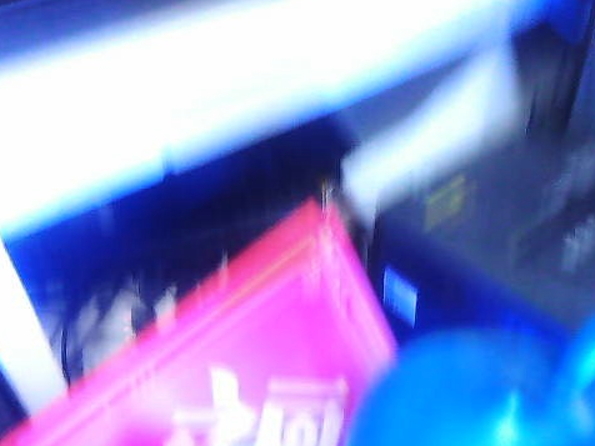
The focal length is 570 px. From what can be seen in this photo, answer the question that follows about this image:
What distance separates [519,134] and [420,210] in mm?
234

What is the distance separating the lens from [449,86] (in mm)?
691

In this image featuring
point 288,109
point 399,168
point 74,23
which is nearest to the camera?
point 74,23

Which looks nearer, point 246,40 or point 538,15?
point 246,40

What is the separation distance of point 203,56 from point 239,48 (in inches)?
1.33

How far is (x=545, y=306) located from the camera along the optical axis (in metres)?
0.518

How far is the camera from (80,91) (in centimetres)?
38.8

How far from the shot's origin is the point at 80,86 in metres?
0.387

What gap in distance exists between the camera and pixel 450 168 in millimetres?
718

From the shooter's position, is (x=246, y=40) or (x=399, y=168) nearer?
(x=246, y=40)

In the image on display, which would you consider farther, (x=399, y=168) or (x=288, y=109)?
(x=399, y=168)

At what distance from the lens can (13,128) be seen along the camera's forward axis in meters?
0.365

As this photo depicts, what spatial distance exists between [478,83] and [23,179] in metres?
0.553

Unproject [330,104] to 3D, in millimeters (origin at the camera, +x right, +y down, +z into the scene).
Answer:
(34, -122, 588)

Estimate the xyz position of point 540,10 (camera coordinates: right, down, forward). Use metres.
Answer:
(0.303, -0.264, 0.722)

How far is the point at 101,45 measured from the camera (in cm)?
39.1

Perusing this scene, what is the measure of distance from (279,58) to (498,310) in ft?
1.015

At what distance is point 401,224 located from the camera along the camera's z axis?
0.627 m

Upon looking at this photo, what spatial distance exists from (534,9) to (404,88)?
216mm

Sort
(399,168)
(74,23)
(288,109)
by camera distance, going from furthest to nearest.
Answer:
(399,168) → (288,109) → (74,23)

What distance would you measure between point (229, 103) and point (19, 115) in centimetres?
16.5

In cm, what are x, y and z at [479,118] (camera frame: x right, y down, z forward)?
(24.1, -13.9, 75.8)

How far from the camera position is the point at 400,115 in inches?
25.92
